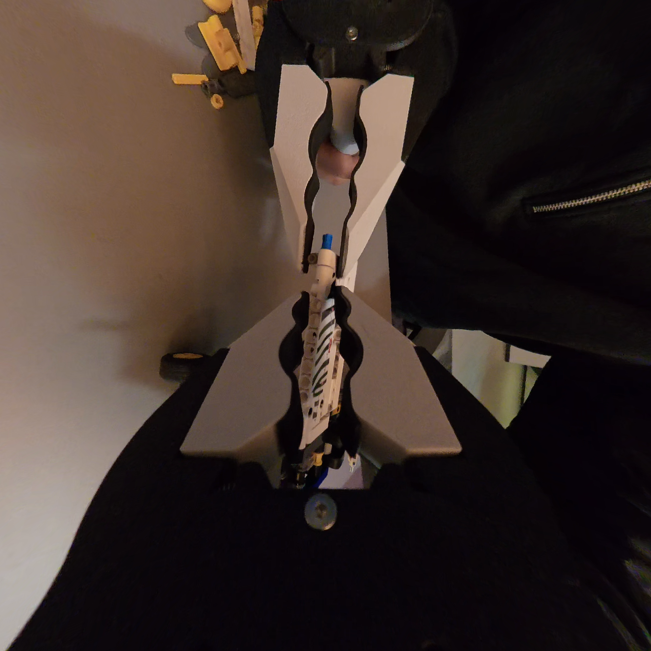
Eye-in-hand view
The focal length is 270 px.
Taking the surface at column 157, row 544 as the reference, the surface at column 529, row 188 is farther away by 0.21 m.
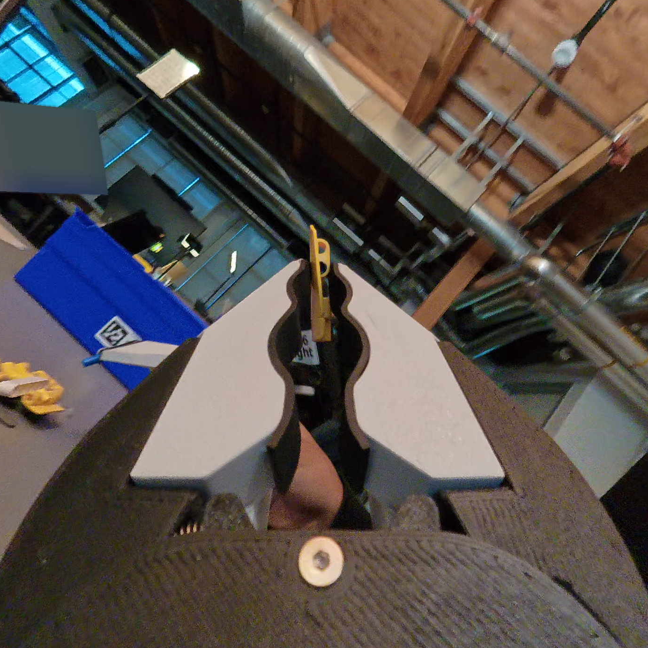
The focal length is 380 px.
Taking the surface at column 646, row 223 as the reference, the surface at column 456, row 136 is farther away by 0.57 m.
